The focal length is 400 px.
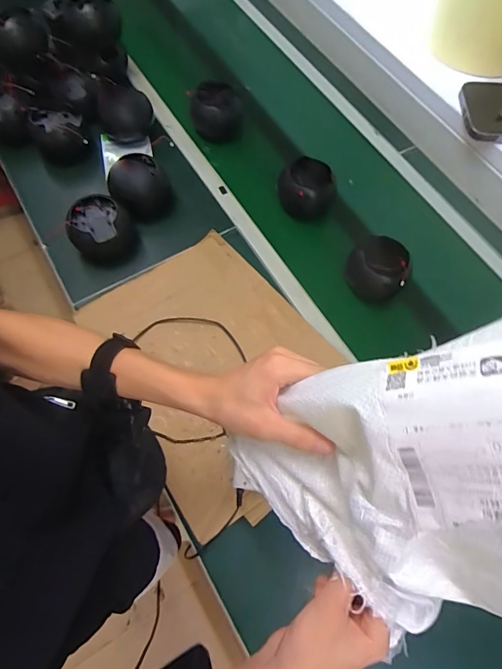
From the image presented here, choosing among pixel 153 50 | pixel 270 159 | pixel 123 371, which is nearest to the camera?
pixel 123 371

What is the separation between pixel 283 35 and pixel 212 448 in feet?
4.074

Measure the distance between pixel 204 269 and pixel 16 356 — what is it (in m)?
0.522

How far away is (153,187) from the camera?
0.884 meters

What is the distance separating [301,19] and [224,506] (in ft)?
2.338

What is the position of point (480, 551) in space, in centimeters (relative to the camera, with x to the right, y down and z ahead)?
(13.9, 13.2, 24.0)

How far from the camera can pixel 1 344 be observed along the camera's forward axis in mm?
378

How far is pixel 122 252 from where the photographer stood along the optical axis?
0.870 metres

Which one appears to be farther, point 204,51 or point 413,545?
point 204,51

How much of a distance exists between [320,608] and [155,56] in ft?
5.482

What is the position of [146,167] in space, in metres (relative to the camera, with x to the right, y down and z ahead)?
(-0.230, -0.367, 0.869)

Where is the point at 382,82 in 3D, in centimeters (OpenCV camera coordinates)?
(14.2, -27.3, 42.8)

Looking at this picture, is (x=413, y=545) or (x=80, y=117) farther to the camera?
(x=80, y=117)

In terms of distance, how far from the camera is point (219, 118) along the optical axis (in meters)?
1.003

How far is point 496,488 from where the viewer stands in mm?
207

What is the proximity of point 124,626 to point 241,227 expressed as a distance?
4.007 feet

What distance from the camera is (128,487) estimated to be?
48.4cm

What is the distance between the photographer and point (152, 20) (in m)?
1.327

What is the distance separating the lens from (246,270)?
0.853 meters

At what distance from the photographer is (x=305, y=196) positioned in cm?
86.6

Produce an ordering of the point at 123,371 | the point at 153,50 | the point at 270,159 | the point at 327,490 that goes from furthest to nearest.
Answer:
1. the point at 153,50
2. the point at 270,159
3. the point at 123,371
4. the point at 327,490

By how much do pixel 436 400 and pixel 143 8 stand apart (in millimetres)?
1648

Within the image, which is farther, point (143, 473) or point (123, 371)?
point (143, 473)
